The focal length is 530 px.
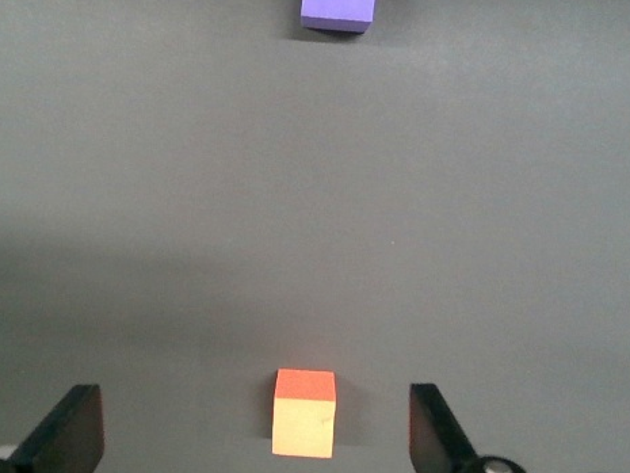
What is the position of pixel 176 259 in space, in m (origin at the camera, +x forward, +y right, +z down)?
(0.542, -0.145, 0.024)

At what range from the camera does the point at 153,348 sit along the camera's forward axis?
1.853 ft

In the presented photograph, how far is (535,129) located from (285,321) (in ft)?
1.03

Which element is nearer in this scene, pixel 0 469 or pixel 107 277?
pixel 0 469

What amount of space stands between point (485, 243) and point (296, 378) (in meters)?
0.24

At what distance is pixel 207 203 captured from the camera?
52.9 cm

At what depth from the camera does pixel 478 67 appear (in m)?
0.50

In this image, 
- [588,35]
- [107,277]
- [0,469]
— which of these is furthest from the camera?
[107,277]

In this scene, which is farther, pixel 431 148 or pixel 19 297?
pixel 19 297

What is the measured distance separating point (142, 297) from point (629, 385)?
20.43 inches

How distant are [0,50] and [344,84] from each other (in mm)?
345

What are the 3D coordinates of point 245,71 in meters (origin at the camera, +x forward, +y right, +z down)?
(0.499, -0.067, -0.160)

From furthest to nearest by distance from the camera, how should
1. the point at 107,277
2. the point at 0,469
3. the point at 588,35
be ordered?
the point at 107,277 → the point at 588,35 → the point at 0,469

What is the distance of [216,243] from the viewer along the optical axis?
1.765ft

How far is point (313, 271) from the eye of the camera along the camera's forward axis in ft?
1.79

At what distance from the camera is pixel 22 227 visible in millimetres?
535

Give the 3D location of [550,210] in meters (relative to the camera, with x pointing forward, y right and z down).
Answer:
(0.530, 0.231, -0.026)

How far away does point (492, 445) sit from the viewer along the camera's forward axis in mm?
587

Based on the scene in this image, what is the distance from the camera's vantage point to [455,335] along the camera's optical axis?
1.835ft

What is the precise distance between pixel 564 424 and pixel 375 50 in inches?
17.26

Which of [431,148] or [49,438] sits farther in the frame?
[431,148]

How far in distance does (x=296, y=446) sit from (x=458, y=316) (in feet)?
0.69

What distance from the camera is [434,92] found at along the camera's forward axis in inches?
19.84
